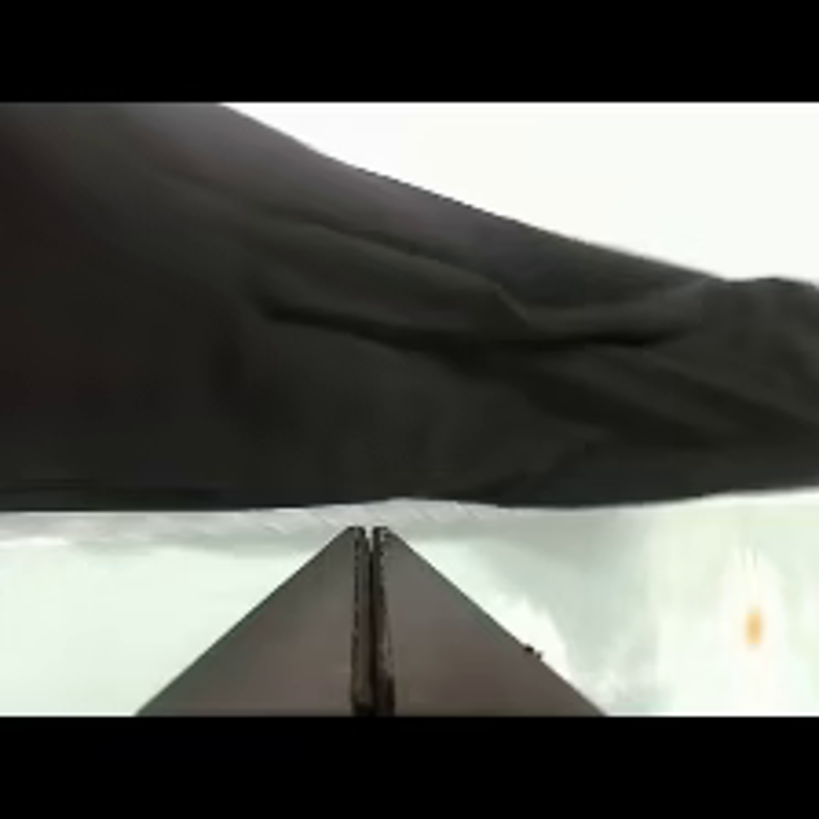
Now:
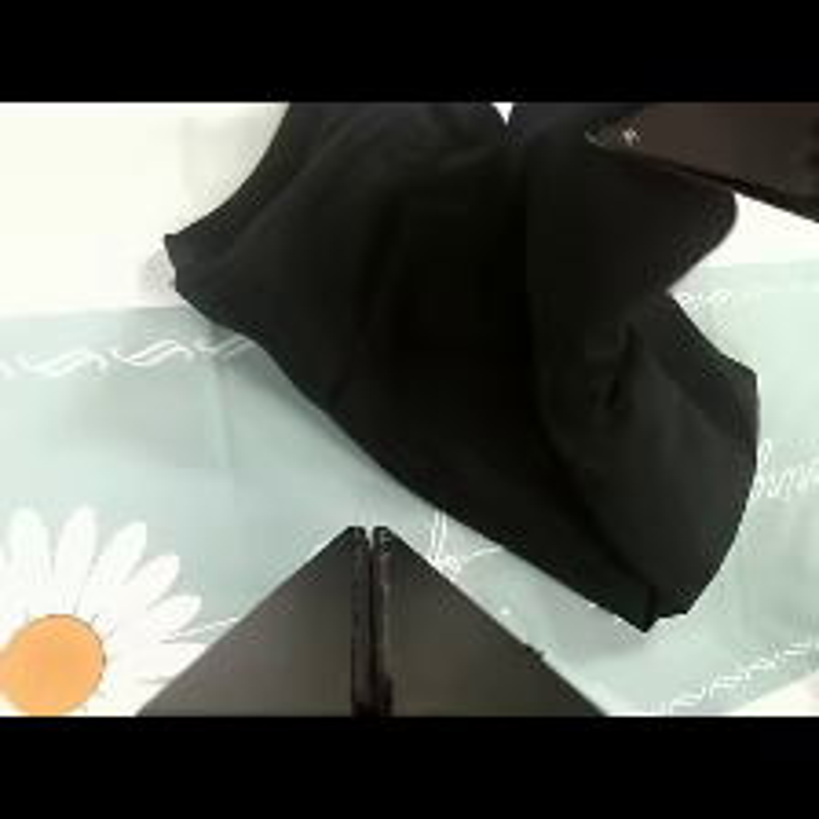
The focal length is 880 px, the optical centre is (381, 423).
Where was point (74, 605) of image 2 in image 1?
out of view
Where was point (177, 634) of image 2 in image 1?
out of view
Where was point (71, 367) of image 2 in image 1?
out of view
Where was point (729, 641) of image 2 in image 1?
out of view
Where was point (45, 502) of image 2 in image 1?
out of view
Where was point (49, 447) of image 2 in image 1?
out of view
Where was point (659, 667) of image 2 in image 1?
out of view
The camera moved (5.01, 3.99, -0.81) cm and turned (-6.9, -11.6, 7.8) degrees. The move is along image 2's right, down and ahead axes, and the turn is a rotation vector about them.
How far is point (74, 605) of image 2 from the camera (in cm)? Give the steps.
Match in image 1: out of view, so can't triangulate
Depth by eye ≈ 33.5 cm
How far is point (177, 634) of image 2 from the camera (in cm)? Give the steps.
Match in image 1: out of view, so can't triangulate
Depth by eye ≈ 35.4 cm
